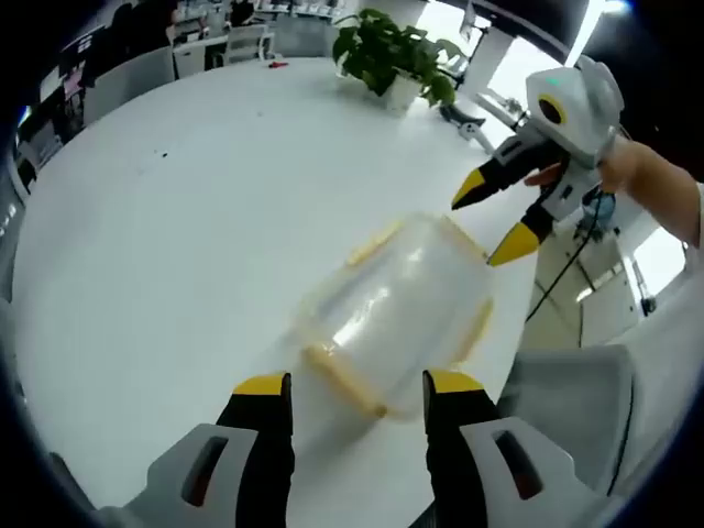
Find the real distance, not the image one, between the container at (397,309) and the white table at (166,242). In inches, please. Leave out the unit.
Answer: 10.7
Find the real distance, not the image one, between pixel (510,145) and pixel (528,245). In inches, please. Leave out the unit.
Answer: 4.1
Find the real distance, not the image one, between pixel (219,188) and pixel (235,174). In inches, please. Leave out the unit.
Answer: 1.4
